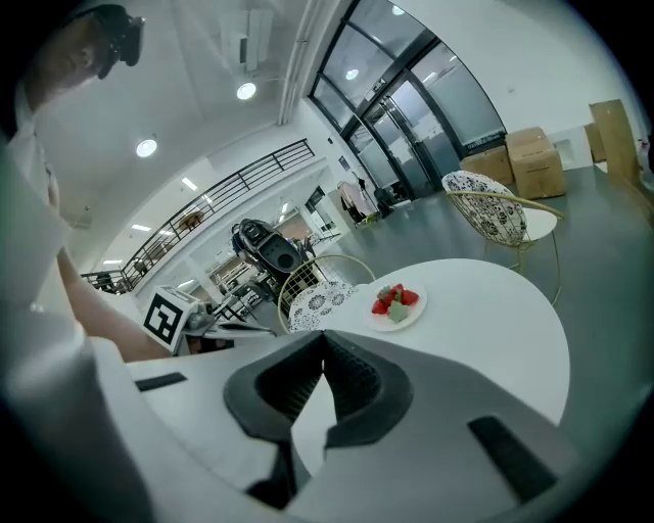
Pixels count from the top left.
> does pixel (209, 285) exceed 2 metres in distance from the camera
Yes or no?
Yes
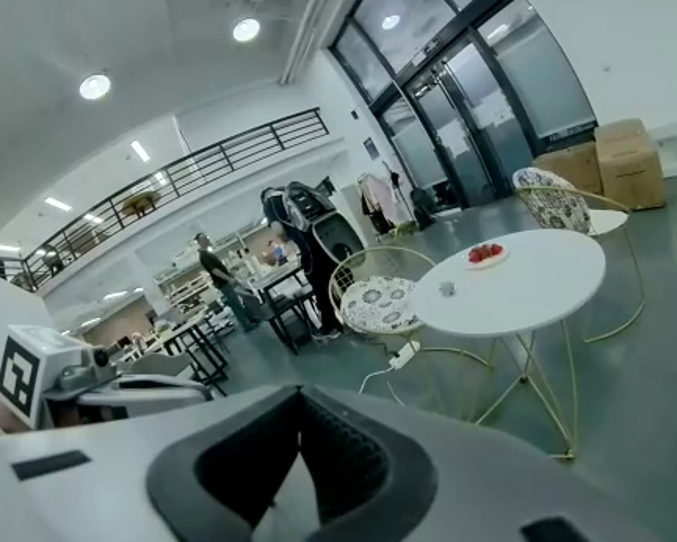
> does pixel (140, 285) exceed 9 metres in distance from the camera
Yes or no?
No
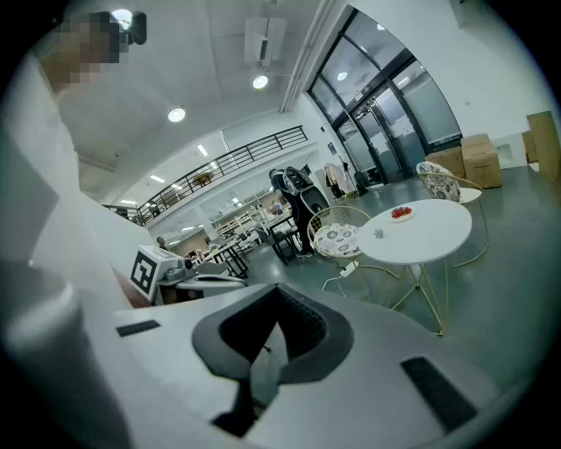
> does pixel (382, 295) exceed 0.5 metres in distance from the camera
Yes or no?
Yes
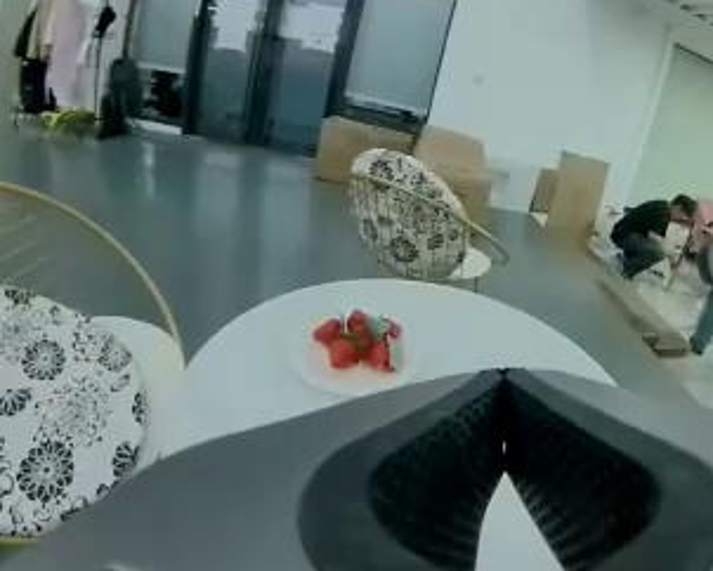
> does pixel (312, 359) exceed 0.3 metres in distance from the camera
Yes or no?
Yes
